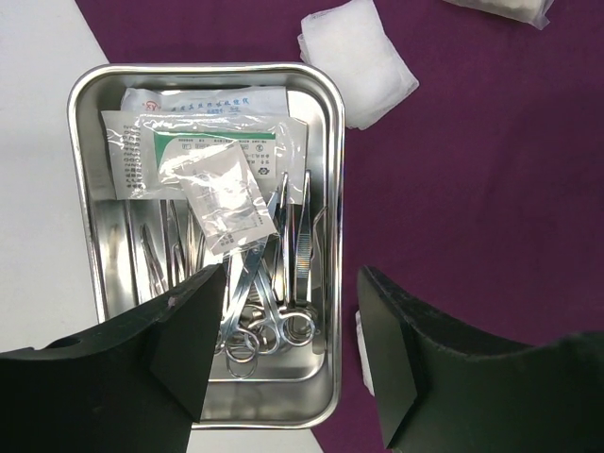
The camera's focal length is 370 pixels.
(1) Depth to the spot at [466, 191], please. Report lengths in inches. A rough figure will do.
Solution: 10 inches
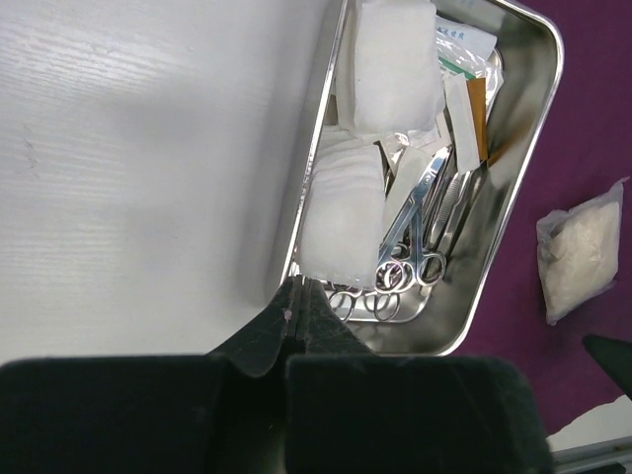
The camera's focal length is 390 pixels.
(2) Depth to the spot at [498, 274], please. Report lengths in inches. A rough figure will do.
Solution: 14 inches
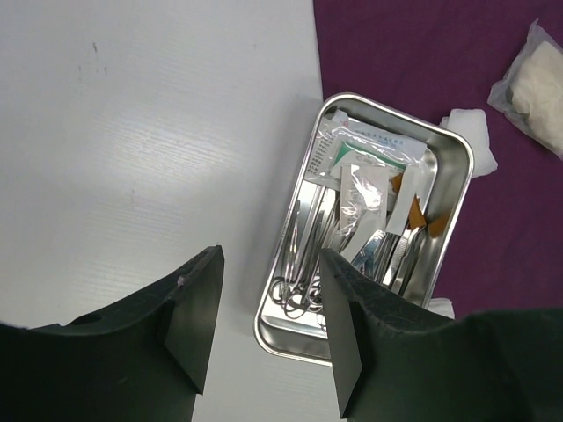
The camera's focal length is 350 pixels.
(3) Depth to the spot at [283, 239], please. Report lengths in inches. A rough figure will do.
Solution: 12 inches
